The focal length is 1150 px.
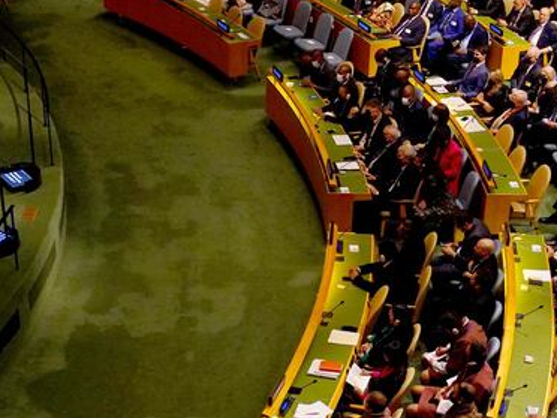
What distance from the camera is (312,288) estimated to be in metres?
13.0

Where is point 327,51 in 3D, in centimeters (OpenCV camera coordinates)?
(77, -247, 1822)

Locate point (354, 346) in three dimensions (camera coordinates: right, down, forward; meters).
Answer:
(0.71, 1.29, 10.78)

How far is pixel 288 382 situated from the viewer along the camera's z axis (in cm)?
1029

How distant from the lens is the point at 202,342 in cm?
1204

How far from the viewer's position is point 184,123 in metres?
16.7

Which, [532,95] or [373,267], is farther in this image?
[532,95]

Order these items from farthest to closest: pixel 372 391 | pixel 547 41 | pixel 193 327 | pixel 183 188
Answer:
pixel 547 41
pixel 183 188
pixel 193 327
pixel 372 391

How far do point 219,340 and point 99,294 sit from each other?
1.57 metres

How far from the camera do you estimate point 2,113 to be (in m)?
15.2

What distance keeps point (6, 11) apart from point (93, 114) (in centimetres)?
458

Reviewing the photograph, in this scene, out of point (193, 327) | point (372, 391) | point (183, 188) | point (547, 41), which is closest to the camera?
point (372, 391)

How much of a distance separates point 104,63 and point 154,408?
8.76 meters

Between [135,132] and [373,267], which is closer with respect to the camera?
[373,267]

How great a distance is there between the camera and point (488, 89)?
16.1m

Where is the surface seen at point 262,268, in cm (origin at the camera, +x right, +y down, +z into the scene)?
(-18, 69, 1332)

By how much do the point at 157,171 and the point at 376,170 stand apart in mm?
2966

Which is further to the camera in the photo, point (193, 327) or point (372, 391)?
point (193, 327)

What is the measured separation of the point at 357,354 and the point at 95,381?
2.58 m

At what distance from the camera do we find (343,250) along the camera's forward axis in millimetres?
12459

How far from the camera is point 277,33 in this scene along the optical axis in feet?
61.0

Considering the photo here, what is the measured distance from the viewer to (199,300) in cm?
1271

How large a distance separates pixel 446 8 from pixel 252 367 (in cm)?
882
